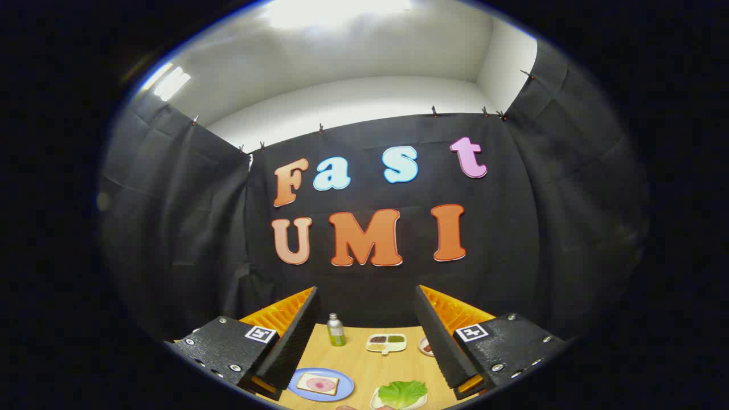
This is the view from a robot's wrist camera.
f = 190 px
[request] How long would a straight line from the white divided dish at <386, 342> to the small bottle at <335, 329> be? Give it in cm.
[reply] They're about 23.2 cm apart.
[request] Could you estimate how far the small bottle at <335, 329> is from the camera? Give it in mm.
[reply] Roughly 591 mm.
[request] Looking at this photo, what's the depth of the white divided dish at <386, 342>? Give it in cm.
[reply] It's roughly 60.6 cm from the lens.
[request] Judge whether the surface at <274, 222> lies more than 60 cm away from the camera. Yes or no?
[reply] yes
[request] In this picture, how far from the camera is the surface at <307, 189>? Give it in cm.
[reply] It's roughly 111.8 cm from the lens.
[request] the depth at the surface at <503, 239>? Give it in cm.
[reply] Roughly 80.4 cm from the viewpoint.
